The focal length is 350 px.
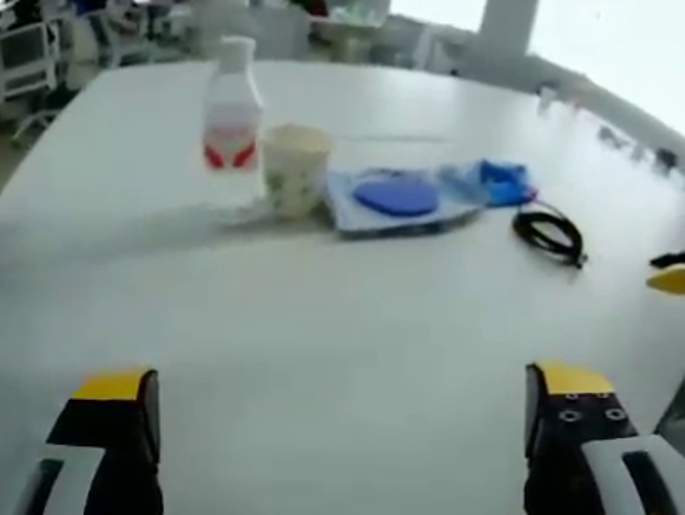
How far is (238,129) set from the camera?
0.28 m

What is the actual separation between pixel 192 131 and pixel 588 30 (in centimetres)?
277.5

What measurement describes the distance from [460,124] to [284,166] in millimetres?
551

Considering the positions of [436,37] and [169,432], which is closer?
[169,432]

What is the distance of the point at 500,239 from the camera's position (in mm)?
396

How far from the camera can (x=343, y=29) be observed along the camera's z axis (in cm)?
292.5

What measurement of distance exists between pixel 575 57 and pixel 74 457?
3.05 meters

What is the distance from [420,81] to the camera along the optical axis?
1024mm

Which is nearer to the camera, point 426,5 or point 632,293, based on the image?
point 632,293

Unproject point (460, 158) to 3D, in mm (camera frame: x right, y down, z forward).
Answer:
(203, -166, 567)

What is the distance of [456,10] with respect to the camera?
284.2cm

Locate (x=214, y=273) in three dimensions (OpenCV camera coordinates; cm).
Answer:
(-10.8, 1.5, 28.9)

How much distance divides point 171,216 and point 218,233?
5.9cm

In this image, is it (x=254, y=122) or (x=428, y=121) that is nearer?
(x=254, y=122)

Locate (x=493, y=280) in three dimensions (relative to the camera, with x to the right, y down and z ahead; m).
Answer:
(0.155, 0.026, 0.341)

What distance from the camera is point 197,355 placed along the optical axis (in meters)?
0.23

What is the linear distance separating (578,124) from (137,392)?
61.93 inches

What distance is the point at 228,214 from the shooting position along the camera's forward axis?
1.150 ft

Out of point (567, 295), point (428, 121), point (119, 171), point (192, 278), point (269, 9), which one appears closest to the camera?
point (192, 278)

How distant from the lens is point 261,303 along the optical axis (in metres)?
0.28

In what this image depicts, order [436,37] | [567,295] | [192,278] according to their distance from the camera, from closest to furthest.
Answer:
[192,278], [567,295], [436,37]

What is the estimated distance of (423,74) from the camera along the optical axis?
112.4 cm

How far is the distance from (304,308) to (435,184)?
267 millimetres
